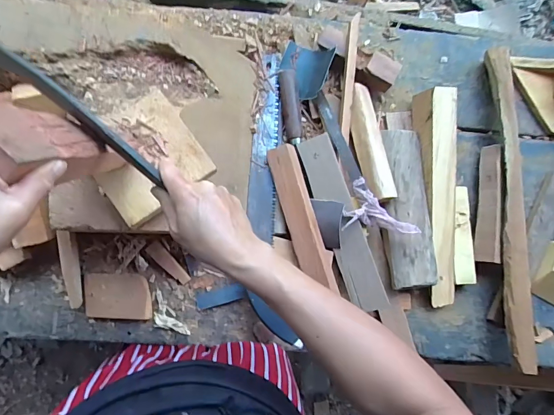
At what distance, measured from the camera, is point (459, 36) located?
768mm

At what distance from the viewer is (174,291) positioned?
2.136 ft

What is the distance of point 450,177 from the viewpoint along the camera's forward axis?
2.250ft

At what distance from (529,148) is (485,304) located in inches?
12.97

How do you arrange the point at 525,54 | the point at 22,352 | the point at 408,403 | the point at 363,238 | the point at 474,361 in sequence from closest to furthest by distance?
the point at 408,403 → the point at 363,238 → the point at 474,361 → the point at 525,54 → the point at 22,352

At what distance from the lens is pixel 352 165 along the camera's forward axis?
0.67 m

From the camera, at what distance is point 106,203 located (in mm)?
493

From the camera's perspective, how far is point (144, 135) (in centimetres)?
49.1

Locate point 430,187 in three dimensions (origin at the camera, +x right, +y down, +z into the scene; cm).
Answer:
(27.8, -3.6, 68.2)

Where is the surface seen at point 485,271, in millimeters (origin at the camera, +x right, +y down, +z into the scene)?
(402, 124, 728)

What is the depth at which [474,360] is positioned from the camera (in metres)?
0.71

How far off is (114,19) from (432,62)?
595 mm

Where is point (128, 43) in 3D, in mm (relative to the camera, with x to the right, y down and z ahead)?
(-215, -237, 527)

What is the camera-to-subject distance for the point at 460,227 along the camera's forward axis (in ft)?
2.31

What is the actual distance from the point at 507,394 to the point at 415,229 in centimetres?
117.2

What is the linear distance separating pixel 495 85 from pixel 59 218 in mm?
795

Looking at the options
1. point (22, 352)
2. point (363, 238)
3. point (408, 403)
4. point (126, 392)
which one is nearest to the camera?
point (408, 403)

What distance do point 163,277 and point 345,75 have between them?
1.609 feet

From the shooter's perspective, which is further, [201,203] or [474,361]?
[474,361]

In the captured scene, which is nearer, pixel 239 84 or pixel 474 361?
pixel 239 84

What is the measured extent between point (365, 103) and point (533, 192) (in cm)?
39.5

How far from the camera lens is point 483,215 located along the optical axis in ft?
2.34

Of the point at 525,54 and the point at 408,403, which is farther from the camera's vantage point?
the point at 525,54
